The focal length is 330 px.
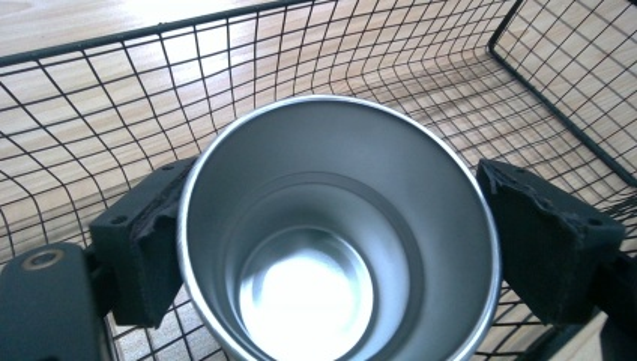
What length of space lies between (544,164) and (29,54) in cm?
26.5

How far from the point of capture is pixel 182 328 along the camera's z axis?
0.459 ft

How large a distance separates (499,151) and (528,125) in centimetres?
3.7

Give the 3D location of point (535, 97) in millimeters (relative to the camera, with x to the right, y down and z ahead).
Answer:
(163, -63, 244)

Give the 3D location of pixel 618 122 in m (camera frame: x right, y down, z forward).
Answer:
(0.224, -0.043, 0.242)

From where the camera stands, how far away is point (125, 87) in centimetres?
20.7

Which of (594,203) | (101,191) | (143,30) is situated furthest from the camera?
(594,203)

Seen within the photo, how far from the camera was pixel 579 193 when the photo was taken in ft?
0.67

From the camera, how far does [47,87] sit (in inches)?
7.89

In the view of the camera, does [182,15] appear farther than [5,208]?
Yes

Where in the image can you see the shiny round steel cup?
(338, 232)

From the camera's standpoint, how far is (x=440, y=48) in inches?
10.25

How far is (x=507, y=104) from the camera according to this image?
0.776ft

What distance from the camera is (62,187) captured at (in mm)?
167

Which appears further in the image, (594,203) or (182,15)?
(182,15)

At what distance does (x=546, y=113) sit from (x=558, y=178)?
5.7 cm

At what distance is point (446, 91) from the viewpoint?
0.23m

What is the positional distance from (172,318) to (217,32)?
19.9 cm
